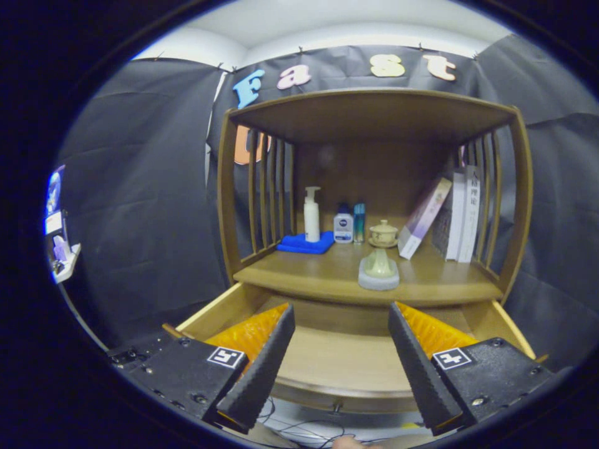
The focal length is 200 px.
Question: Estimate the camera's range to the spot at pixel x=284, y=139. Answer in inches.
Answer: 21.5 in

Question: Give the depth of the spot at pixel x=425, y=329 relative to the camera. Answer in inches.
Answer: 3.4 in

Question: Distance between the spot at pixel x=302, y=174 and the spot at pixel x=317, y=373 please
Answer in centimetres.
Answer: 62.0 cm

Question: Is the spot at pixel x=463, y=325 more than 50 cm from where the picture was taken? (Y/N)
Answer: N

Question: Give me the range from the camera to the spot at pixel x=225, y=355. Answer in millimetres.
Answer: 69 mm

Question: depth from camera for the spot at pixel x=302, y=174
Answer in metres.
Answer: 0.648 m

